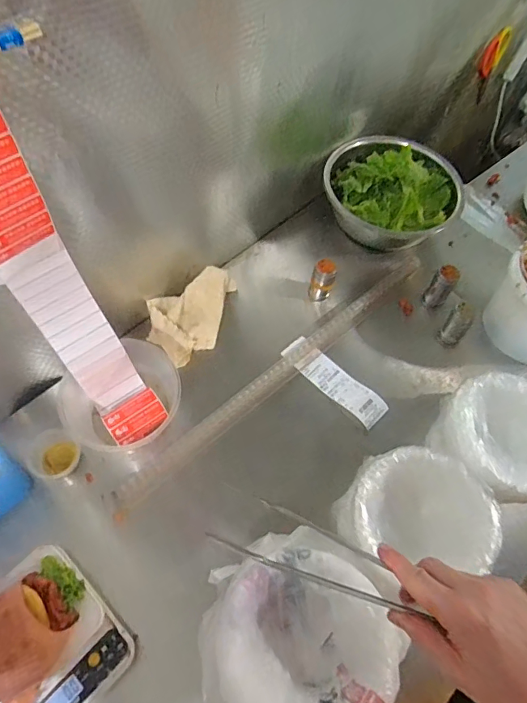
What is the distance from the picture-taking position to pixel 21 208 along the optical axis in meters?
0.459

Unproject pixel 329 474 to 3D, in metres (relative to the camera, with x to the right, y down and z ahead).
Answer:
(0.102, 0.190, 0.693)

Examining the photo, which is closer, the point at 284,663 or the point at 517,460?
the point at 284,663

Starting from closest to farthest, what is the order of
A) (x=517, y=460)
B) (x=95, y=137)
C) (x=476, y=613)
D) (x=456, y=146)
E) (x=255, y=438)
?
(x=476, y=613)
(x=95, y=137)
(x=517, y=460)
(x=255, y=438)
(x=456, y=146)

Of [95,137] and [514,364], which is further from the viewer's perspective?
[514,364]

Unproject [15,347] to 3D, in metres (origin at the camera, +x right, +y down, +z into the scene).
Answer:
(-0.354, -0.006, 0.642)

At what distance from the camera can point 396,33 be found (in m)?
0.754

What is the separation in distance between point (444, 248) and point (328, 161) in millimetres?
296

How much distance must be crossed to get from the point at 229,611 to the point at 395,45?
89.9cm

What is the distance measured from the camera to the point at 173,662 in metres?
0.570

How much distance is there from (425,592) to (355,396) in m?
0.407

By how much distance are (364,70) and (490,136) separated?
0.613 meters

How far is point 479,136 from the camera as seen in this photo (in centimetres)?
118.4

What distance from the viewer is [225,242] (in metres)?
0.852

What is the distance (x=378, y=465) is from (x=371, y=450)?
0.101m

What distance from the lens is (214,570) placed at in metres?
0.600

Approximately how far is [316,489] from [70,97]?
58.2 centimetres

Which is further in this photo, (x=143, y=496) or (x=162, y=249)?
(x=162, y=249)

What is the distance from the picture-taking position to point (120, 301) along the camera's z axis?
0.729 m

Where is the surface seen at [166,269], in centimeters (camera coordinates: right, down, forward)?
(-16.9, -14.3, 78.7)

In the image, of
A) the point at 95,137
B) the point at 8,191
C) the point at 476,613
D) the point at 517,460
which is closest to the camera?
the point at 476,613

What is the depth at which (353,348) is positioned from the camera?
796 mm

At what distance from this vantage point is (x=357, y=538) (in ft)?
1.878
